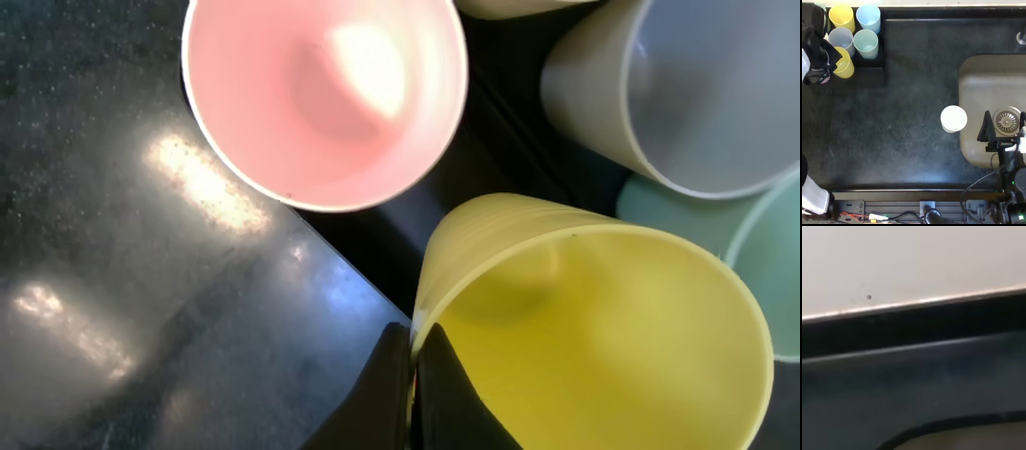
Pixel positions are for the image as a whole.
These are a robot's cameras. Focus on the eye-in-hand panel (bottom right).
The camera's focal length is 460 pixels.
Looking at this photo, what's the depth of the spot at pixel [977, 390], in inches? 15.9 in
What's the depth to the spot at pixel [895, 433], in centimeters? 37.5 cm
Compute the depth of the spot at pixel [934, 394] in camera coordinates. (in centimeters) 41.3 cm
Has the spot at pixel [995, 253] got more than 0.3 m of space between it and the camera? yep
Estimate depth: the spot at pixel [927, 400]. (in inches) 16.0 in
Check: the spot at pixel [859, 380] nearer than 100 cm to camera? yep
